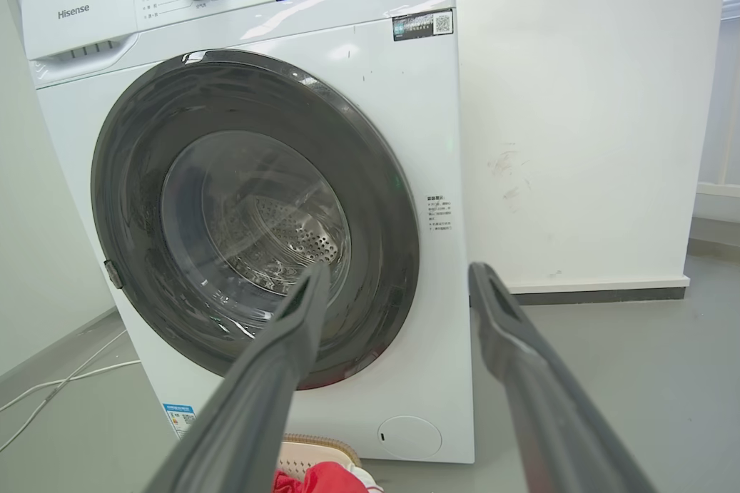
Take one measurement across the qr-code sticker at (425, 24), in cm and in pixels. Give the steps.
Real size ≈ 6.5 cm
Edge pixels: (393, 29), (452, 21)
Apparent size = sqrt((452 - 393)^2 + (29 - 21)^2) = 60 px
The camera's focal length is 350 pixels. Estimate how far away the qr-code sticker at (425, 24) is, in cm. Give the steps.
Distance from the camera = focal length * real size / apparent size = 350 * 6.5 / 60 = 37.9 cm
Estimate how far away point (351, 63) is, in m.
0.407
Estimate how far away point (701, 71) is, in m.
0.831
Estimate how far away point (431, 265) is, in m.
0.484
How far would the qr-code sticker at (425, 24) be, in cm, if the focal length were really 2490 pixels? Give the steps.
Distance from the camera = focal length * real size / apparent size = 2490 * 6.5 / 60 = 269.8 cm
